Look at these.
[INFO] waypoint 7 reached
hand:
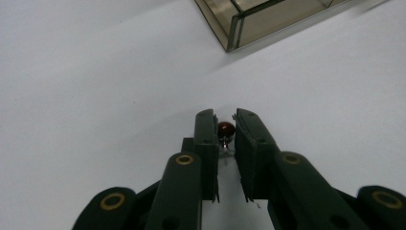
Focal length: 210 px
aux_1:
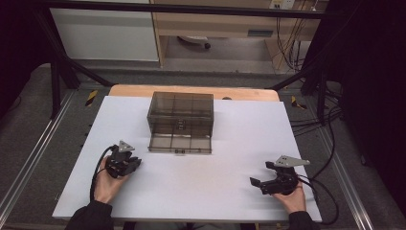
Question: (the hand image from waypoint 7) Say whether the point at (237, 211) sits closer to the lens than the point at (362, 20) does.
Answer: Yes.

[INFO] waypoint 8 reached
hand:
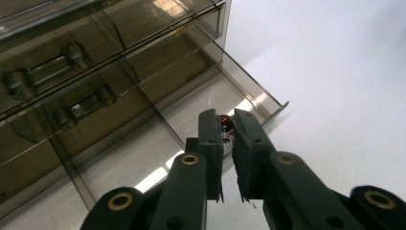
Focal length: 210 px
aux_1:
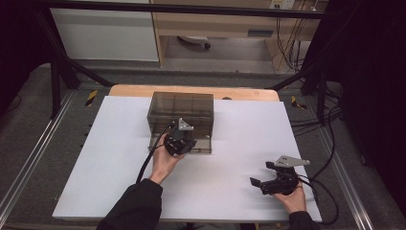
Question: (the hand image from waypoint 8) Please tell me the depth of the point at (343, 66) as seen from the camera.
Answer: About 21.2 centimetres.

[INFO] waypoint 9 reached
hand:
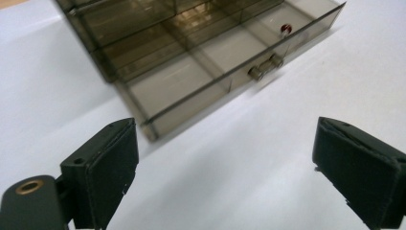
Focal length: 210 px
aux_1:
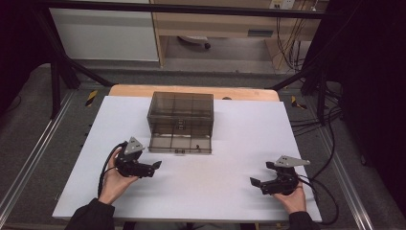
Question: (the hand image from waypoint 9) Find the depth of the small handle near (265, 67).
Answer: About 17.9 centimetres.

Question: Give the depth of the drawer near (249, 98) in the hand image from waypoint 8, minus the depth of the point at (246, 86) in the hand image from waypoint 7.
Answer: 6.1 centimetres.

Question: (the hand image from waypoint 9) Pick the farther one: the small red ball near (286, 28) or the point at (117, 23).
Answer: The small red ball near (286, 28).

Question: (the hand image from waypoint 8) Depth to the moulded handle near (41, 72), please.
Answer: About 8.9 centimetres.

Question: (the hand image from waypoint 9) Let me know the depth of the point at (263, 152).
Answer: About 15.7 centimetres.

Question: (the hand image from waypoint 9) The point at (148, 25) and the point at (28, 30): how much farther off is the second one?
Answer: About 6.1 centimetres.

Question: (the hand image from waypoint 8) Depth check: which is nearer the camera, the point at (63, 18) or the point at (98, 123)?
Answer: The point at (63, 18).

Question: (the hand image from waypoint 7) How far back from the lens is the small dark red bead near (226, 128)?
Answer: About 9.2 centimetres.

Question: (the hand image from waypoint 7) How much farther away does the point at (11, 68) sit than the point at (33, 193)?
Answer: About 2.7 centimetres.

